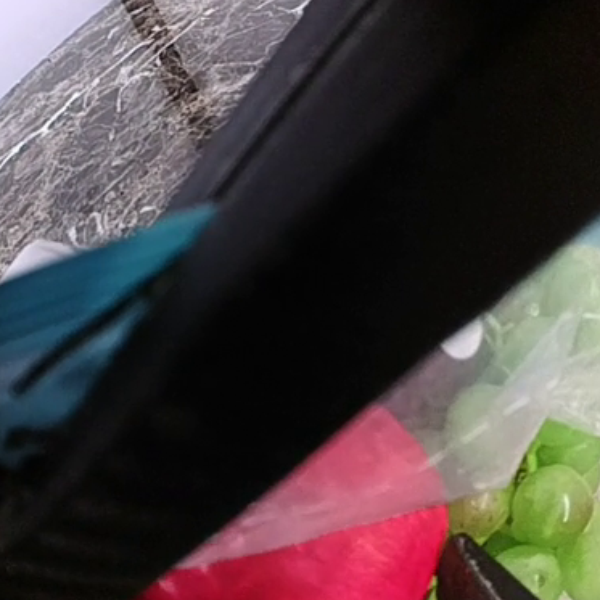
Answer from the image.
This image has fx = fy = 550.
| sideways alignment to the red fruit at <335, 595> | right: 0.01m |
